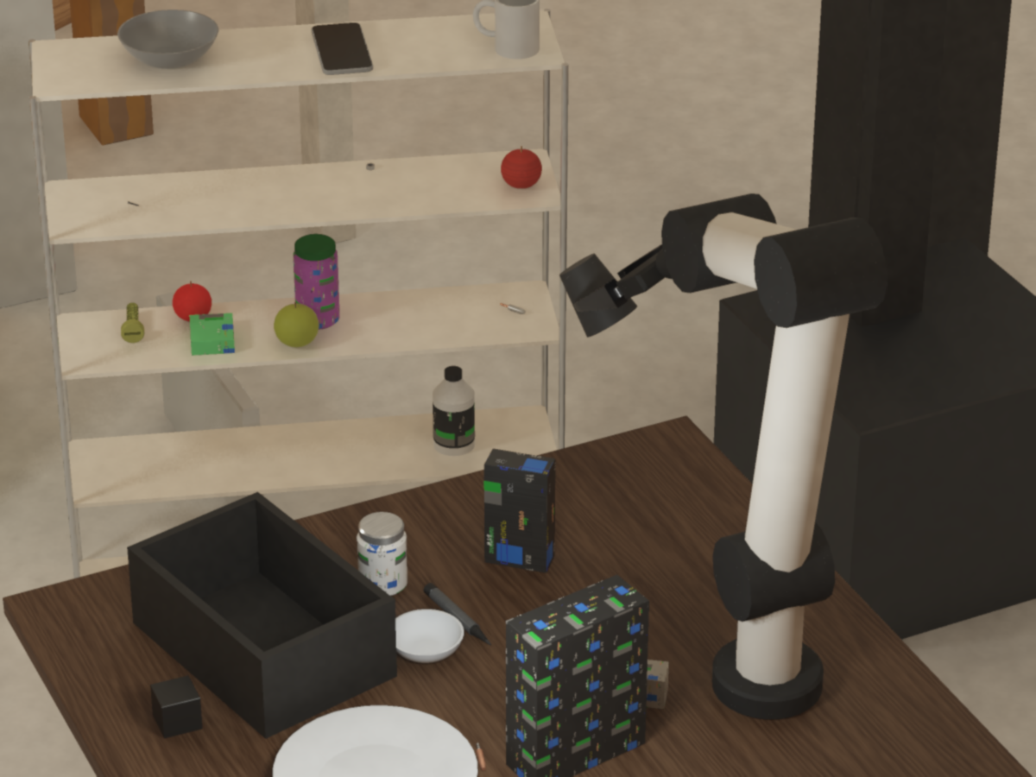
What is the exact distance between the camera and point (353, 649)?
152.42 inches

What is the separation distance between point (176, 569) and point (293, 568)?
0.149m

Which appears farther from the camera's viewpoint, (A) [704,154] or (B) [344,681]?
(A) [704,154]

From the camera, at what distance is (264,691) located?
12.474 feet

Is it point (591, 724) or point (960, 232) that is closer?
point (591, 724)

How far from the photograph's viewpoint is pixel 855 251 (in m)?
3.489

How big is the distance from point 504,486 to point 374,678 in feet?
1.066

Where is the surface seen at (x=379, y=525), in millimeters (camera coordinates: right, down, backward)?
(-179, 177, -4053)

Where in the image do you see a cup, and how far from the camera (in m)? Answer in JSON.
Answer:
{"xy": [585, 284], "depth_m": 4.148}

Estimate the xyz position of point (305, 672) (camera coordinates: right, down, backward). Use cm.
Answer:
(-26.0, 34.7, -383.4)

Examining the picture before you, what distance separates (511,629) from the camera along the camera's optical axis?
12.061 feet

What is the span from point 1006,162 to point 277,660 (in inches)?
126.77

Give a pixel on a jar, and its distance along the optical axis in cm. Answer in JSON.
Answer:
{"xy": [383, 551], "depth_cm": 404.0}

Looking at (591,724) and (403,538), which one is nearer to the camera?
(591,724)

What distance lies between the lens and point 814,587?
3.798 metres

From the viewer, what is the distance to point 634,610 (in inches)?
145.98

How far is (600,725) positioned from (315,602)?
18.16 inches

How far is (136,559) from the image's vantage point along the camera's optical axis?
3963 millimetres

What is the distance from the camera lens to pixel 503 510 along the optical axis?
4.096 meters
